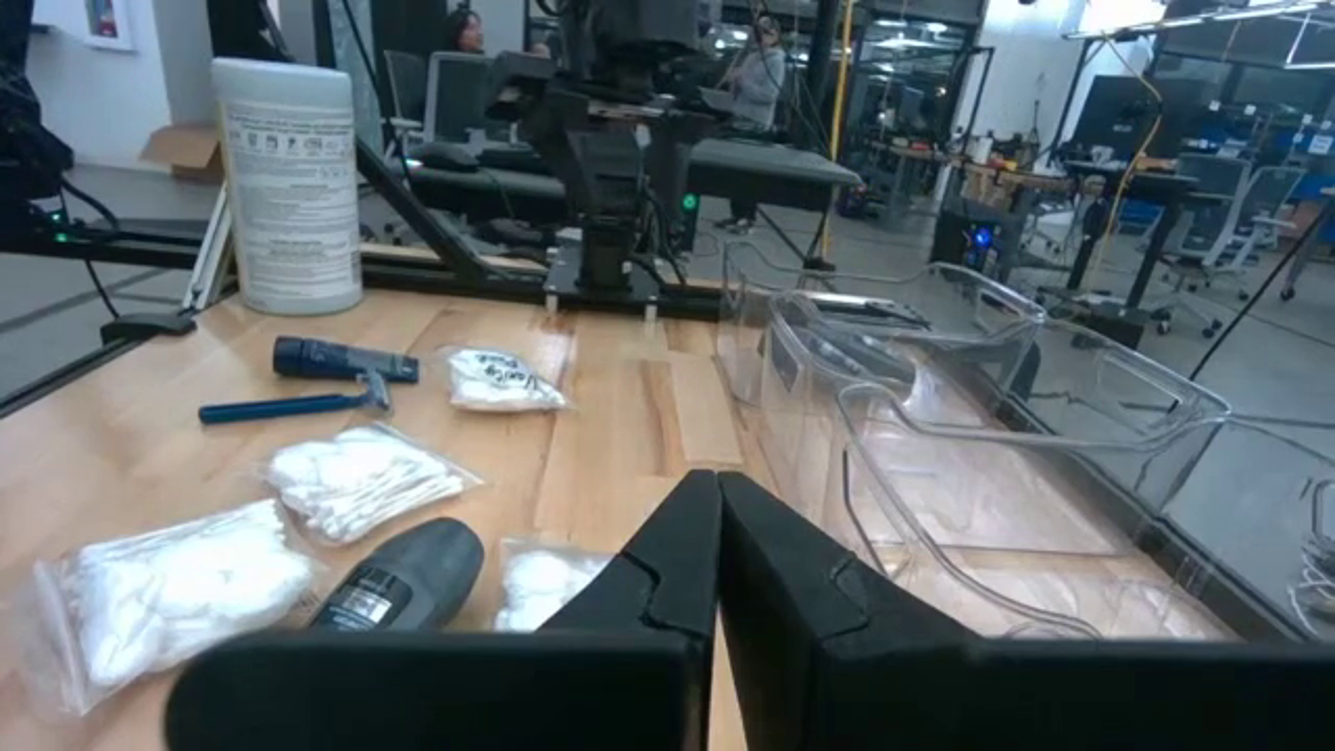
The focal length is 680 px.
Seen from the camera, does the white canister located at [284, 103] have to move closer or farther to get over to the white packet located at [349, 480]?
closer
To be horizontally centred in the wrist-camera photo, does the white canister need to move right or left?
right
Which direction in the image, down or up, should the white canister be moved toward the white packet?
down
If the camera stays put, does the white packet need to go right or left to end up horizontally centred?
right
